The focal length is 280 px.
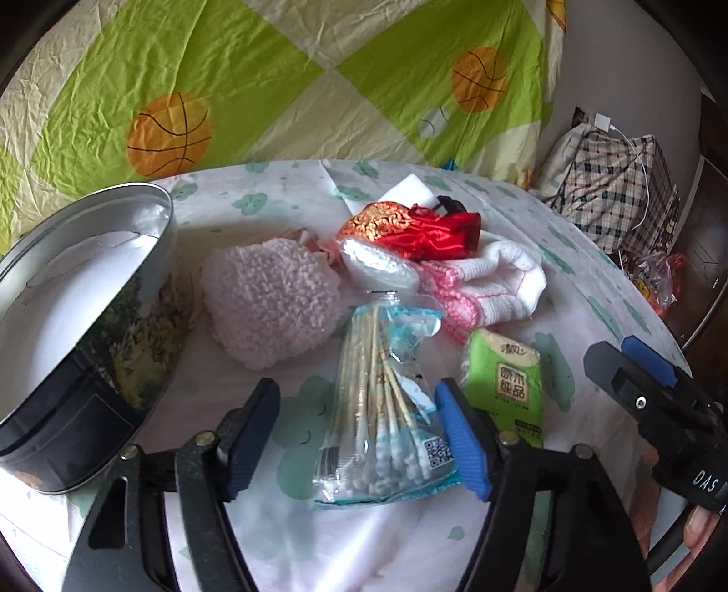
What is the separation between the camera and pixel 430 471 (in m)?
0.092

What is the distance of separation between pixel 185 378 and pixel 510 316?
0.207m

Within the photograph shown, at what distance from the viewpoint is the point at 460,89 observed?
37.1 cm

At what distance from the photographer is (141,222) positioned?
0.206 m

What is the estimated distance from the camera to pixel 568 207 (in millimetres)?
550

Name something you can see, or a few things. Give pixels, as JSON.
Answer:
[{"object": "tin", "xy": [87, 292]}]

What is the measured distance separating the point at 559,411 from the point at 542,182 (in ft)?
2.186

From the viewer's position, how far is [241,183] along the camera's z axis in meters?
0.340

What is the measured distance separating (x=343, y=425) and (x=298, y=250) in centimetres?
10.4

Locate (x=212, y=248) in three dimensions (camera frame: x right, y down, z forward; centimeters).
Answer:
(-13.0, -5.7, 22.4)

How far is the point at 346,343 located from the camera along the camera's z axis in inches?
5.89

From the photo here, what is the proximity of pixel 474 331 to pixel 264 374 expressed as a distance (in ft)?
0.404

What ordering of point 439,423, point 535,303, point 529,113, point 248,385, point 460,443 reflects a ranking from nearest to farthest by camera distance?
point 460,443
point 439,423
point 248,385
point 535,303
point 529,113

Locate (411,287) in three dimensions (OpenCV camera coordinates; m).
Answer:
(0.031, -0.014, 0.152)

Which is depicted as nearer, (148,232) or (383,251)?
(383,251)

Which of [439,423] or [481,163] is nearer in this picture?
[439,423]

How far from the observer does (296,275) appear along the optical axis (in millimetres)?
151

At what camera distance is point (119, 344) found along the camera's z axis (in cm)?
8.9
